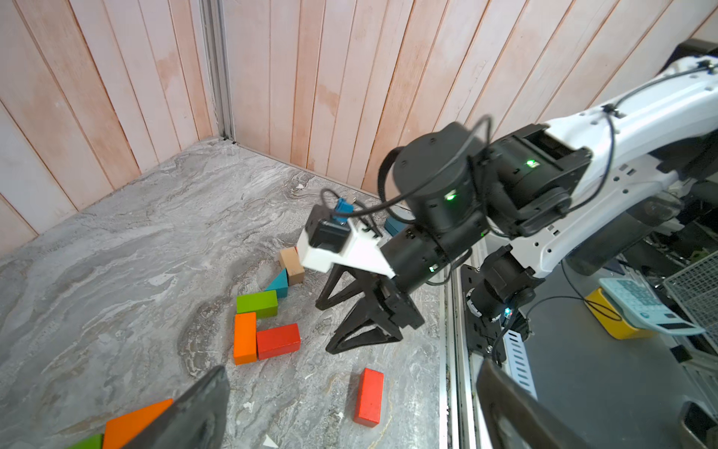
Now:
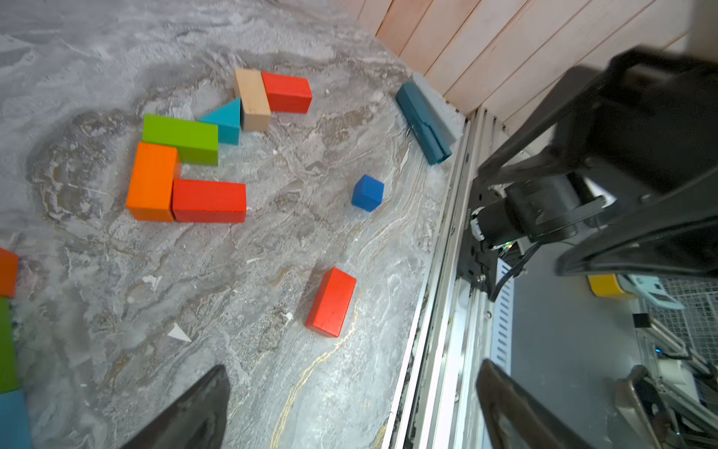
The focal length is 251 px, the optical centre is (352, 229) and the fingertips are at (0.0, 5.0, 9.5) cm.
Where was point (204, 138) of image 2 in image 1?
[269, 300]
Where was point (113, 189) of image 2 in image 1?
[220, 348]
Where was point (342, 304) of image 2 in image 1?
[377, 396]
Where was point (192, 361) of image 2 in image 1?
out of view
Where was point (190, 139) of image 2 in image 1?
[261, 304]
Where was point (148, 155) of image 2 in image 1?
[240, 321]
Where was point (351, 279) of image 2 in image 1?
[380, 374]
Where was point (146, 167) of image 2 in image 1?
[240, 329]
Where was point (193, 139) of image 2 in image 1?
[263, 303]
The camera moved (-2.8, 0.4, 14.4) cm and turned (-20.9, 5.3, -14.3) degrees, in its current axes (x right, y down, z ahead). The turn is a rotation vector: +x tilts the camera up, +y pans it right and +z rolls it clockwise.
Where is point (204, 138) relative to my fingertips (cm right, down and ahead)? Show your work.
Same point in image 1: (269, 300)
Lens distortion: small, but non-square pixels can throw off triangulation
Depth by eye ≈ 24.6 cm
Right of the camera ≈ -14.5 cm
Down from the camera ≈ -8.3 cm
Offset = (right, down, depth) - fingertips = (-14.5, -8.3, 24.6) - (0.0, 5.0, 9.5) = (-14.5, -13.3, 15.1) cm
Is that point where the fingertips would close? no
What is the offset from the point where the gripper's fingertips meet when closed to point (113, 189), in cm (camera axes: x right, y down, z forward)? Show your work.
Same point in image 1: (220, 348)
Lens distortion: small
Corrected for the turn = (220, 348) rotated by (20.9, -5.3, 14.3) degrees = (186, 216)
Parallax in x = 186 - 113 = 73 px
Pixels from centre = 186 - 352 = -166 px
Depth = (focal length · move right - pixels from centre · move ahead) / parallax = (251 · (-2.8) - (-166) · 14.4) / 73 = (-702.8 - (-2390.4)) / 73 = 1687.6 / 73 = 23.1 cm
Right of the camera ≈ -22.0 cm
Down from the camera ≈ -3.5 cm
Offset = (right, down, depth) - fingertips = (-22.0, -3.5, 23.1) - (0.0, 5.0, 9.5) = (-22.0, -8.5, 13.6) cm
Is that point where the fingertips would close? no
